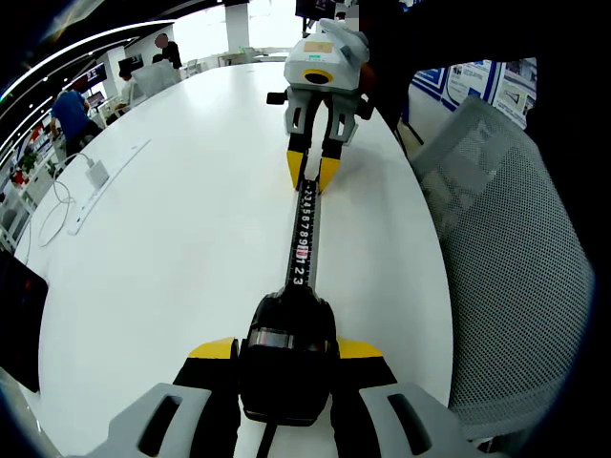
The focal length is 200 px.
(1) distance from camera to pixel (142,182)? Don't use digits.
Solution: twenty-seven centimetres
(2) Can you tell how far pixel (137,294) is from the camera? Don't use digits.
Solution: seventeen centimetres
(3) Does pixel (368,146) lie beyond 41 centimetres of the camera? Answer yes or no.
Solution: no
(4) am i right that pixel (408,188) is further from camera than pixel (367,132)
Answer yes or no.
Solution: no
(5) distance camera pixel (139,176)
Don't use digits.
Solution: twenty-eight centimetres
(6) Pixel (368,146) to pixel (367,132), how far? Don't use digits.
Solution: seven centimetres
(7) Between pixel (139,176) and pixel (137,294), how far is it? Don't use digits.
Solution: twenty-four centimetres
